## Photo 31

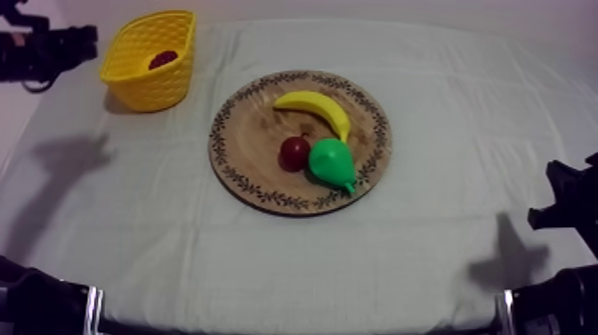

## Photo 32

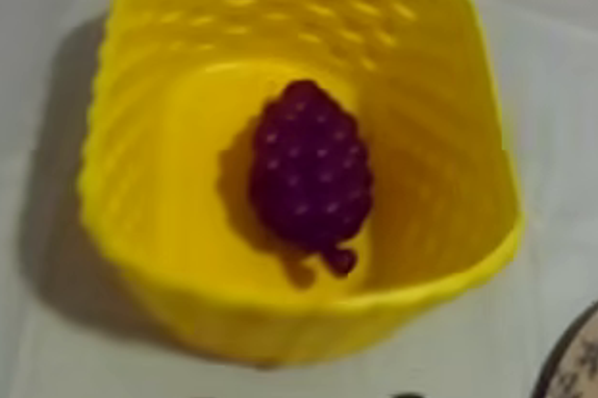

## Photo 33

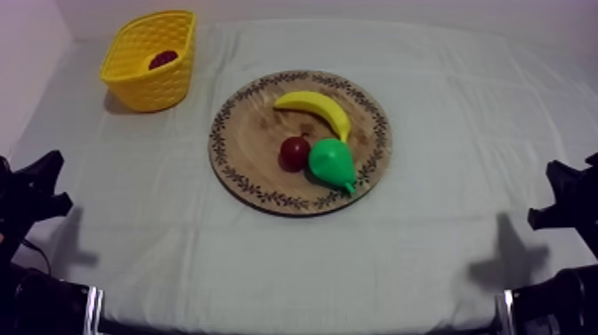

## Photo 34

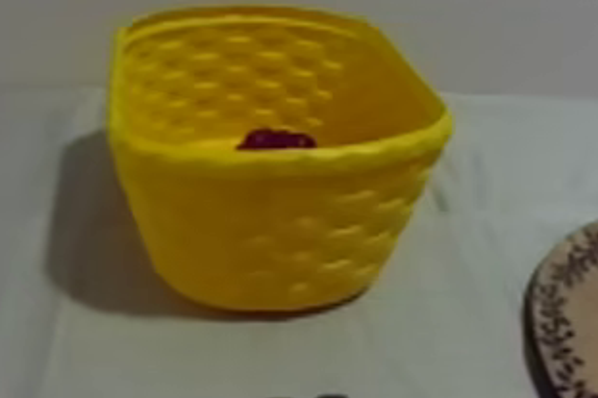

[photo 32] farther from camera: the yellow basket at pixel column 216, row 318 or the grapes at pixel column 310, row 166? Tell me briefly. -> The grapes is further away.
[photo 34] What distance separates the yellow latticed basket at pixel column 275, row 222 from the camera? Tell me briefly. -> Roughly 38.0 centimeters from the viewpoint.
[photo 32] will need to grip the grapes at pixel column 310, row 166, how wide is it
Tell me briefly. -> Around 6.9 centimeters, I'd say.
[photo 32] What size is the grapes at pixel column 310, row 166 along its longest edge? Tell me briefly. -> I'd guess 9.9 centimeters.
